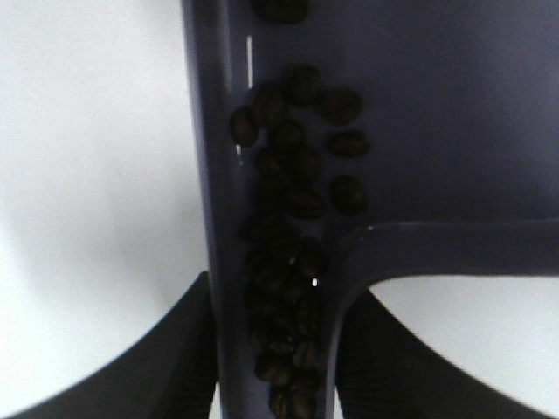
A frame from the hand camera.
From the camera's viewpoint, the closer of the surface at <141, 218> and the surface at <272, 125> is the surface at <272, 125>.
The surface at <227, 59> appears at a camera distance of 4.1 in.
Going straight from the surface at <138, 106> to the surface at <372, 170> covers 2.5 in.
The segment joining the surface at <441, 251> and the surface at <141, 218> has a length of 3.3 in.
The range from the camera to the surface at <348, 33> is 4.0 in.
